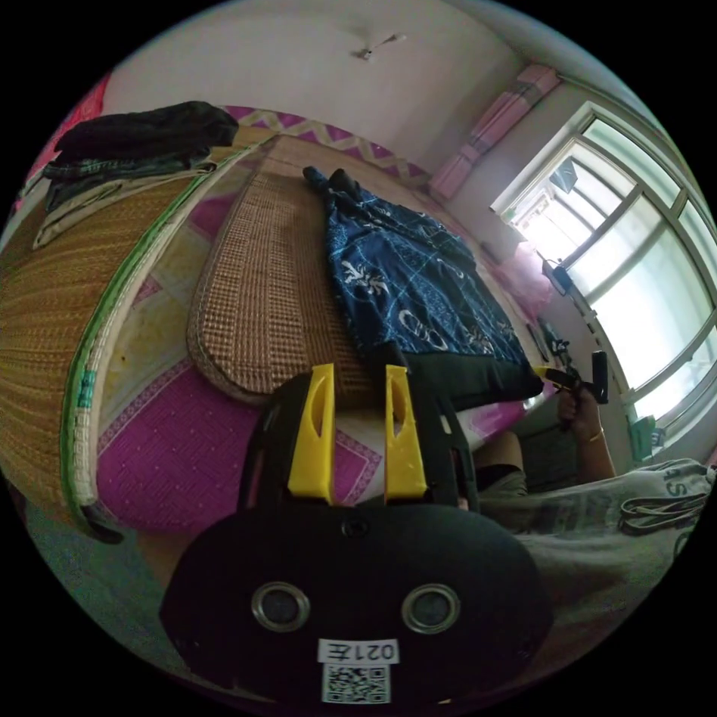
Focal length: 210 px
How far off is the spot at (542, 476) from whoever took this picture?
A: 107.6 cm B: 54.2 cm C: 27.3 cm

A

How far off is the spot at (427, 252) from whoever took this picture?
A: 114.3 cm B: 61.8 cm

B

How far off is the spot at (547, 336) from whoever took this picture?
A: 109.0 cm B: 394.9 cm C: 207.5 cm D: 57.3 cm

A

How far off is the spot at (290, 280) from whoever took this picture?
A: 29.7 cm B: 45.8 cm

A

